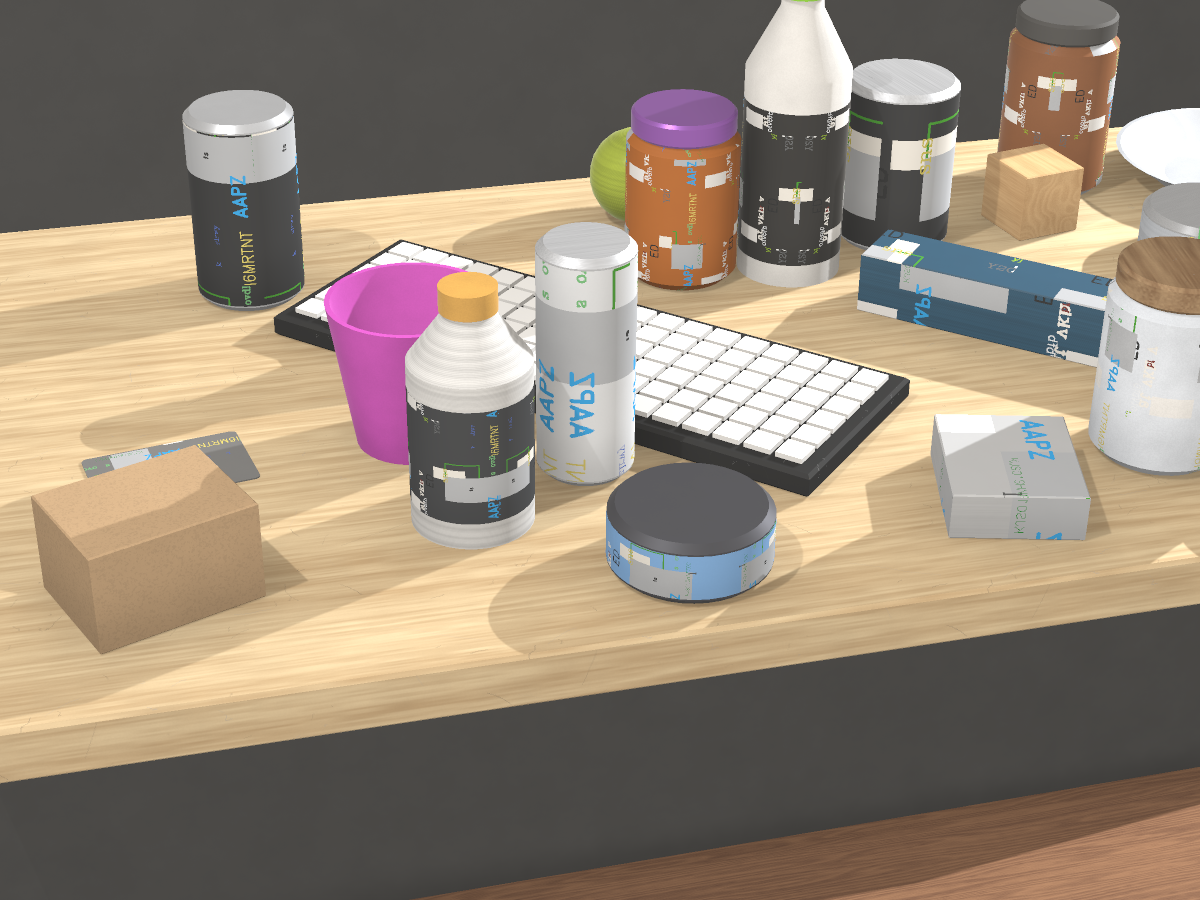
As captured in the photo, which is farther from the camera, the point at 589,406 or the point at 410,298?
the point at 410,298

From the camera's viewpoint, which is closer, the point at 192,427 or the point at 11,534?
the point at 11,534

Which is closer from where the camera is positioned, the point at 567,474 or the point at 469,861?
the point at 567,474

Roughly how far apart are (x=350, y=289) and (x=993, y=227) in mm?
485

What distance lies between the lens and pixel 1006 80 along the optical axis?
4.840ft

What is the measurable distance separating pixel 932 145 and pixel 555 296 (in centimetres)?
37.7

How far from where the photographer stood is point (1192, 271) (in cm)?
112.7

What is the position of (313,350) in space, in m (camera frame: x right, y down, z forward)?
(-0.171, -0.059, 1.284)

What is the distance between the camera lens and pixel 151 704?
3.228 ft

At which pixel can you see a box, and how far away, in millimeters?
(984,295), 1288 millimeters

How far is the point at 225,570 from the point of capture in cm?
103.8

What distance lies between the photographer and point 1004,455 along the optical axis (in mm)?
1132

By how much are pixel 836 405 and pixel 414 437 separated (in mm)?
253

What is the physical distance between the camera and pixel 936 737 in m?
2.100

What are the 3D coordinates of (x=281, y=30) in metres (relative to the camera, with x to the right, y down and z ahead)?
(-0.234, -0.309, 1.583)

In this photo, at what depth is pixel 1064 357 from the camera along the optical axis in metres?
1.280

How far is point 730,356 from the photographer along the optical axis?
1.246m

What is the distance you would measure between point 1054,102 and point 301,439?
58.2 centimetres
